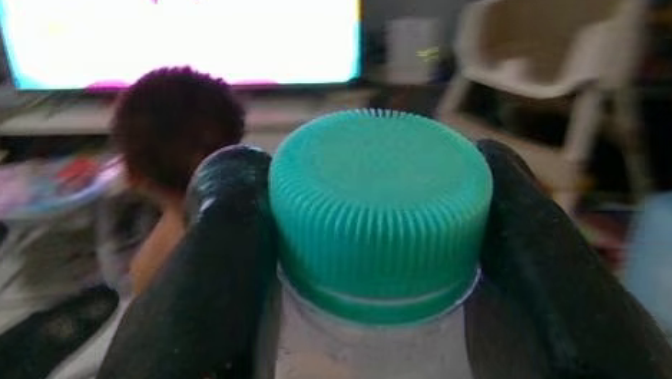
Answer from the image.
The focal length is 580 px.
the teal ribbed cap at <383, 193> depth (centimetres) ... 7.2
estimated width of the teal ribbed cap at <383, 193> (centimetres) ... 2.7
